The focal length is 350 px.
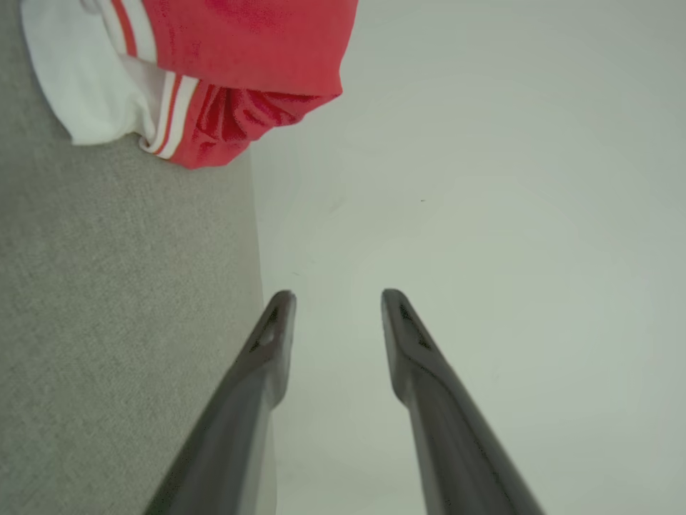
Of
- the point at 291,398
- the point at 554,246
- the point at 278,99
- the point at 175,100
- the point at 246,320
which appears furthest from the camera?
the point at 291,398

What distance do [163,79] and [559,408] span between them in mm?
1057

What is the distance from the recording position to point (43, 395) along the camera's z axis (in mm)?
113

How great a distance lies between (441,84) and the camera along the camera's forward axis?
551mm

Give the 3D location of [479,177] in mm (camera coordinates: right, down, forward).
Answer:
(236, -138, 620)

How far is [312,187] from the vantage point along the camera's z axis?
25.62 inches

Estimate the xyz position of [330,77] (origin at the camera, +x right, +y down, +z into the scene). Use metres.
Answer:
(-0.007, -0.093, 0.180)

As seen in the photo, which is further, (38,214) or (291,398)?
(291,398)

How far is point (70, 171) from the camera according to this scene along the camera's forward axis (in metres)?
0.12

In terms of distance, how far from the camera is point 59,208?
0.375ft

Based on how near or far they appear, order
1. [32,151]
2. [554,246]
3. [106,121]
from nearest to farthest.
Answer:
[32,151], [106,121], [554,246]

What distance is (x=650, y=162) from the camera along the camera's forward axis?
587 mm

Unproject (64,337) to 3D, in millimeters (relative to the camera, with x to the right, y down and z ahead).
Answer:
(-99, 28, 120)

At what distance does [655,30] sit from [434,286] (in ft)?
1.73

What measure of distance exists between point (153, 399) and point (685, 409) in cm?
119.5

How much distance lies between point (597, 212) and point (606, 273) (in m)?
0.14

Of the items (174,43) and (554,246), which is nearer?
(174,43)

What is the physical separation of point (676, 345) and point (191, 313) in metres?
1.00

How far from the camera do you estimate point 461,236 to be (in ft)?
2.23

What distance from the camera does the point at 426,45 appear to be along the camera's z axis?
525mm

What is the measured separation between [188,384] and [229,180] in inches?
5.74

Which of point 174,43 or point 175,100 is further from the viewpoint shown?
point 175,100

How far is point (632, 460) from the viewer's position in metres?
0.97
